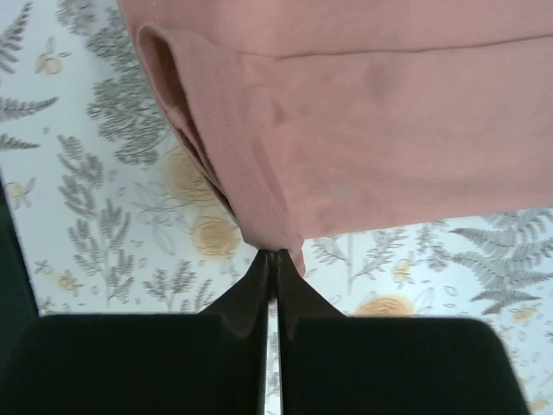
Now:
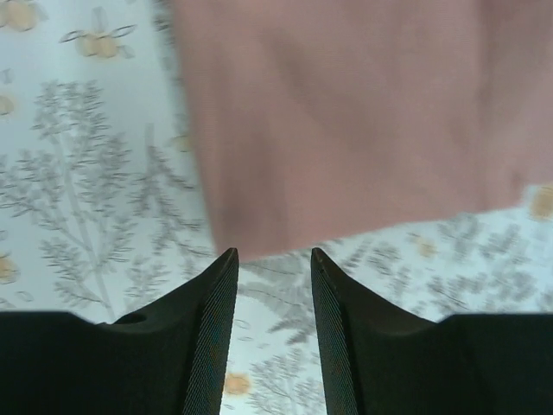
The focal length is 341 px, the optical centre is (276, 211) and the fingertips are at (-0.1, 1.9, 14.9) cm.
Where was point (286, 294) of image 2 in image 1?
[495, 265]
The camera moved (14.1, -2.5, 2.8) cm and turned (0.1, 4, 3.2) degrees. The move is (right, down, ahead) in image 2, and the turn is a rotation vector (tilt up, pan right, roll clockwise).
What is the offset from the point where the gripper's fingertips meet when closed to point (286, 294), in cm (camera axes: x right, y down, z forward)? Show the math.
Match in image 1: (495, 265)
Lens distortion: small
Corrected for the turn = (495, 265) rotated by (-0.1, -4, -3.2) degrees = (465, 252)
Parallax in x = 465 − 286 = 179 px
Pixels from centre = 465 − 276 = 189 px
Depth = (focal length × move right − pixels from centre × move ahead) ÷ parallax = (341 × 14.1 − 189 × 2.8) ÷ 179 = (4808.1 − 529.2) ÷ 179 = 4278.9 ÷ 179 = 23.9 cm
Right of the camera = (x − centre x) × depth ÷ focal length = (286 − 276) × 23.9 ÷ 341 = 0.7 cm
Down from the camera = (y − centre y) × depth ÷ focal length = (294 − 211) × 23.9 ÷ 341 = 5.8 cm
Offset = (right, down, depth) − fingertips = (0.7, 5.8, 23.9) − (-0.1, 1.9, 14.9) = (0.8, 3.9, 9.0) cm
Between the fingers? no
